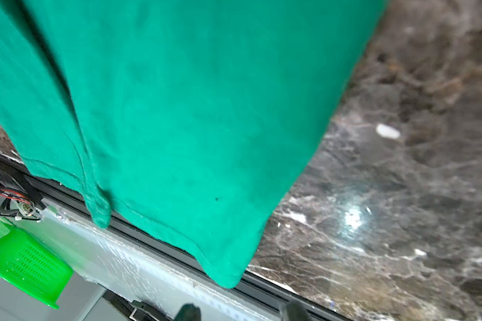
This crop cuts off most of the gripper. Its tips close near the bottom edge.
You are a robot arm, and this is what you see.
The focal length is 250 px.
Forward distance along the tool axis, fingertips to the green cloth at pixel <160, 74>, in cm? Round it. Roughly 3 centimetres.
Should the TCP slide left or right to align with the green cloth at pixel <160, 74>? Left.
